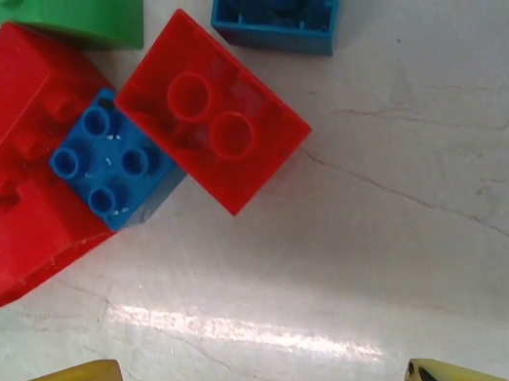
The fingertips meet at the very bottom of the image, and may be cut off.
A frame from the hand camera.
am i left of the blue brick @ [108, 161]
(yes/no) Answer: No.
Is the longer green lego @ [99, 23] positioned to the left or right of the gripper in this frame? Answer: Left.
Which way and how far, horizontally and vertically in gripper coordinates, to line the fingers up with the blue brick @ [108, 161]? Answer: 47 millimeters left / 41 millimeters up.
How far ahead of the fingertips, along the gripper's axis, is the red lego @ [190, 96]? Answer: 46 millimeters.
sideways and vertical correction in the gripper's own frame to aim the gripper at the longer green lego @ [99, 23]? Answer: 48 millimeters left / 79 millimeters up.
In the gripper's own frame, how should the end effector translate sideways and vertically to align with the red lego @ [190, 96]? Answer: 20 millimeters left / 60 millimeters up.
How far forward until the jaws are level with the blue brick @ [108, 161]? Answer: 46 millimeters.
